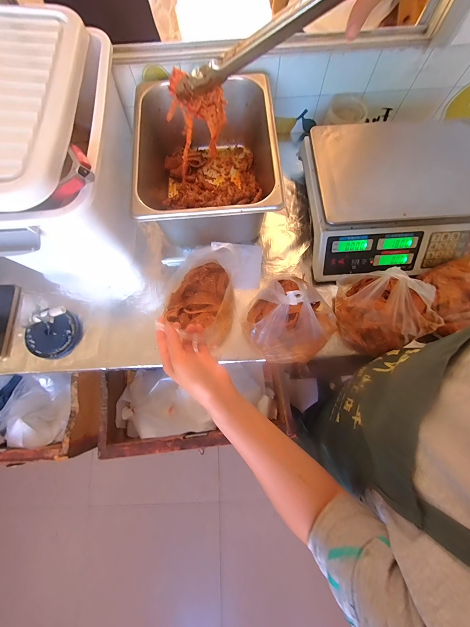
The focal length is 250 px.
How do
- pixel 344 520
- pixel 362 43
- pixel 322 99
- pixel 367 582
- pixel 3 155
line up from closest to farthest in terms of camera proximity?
pixel 367 582 → pixel 344 520 → pixel 3 155 → pixel 362 43 → pixel 322 99

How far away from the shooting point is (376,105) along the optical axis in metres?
0.595

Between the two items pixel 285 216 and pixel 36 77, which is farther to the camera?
pixel 285 216

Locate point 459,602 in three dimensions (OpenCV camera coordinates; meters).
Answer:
(0.121, 0.156, 0.136)

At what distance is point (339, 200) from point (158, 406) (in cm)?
58.2

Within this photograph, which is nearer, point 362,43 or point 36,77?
point 36,77

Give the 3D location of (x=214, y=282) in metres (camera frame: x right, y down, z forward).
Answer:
(-0.041, -0.060, 0.494)

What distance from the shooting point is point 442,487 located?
0.551ft

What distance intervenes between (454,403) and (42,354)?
61.7 cm

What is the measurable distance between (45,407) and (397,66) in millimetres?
1057

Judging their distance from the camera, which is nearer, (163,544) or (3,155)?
(3,155)

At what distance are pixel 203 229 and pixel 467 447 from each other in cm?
49.8

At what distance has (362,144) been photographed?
0.489 m

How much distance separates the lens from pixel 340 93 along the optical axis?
0.564 metres

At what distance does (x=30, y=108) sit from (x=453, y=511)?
0.619 metres

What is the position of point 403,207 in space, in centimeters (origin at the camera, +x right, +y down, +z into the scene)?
(30.0, -18.8, 44.9)

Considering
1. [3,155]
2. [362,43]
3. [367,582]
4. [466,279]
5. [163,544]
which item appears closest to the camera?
[367,582]

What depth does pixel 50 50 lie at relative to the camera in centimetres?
39.1

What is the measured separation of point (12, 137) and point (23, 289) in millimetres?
318

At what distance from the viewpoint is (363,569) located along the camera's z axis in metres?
0.203

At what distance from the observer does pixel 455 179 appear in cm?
46.7

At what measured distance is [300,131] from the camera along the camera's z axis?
644mm

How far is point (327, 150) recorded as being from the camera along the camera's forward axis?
49.2cm
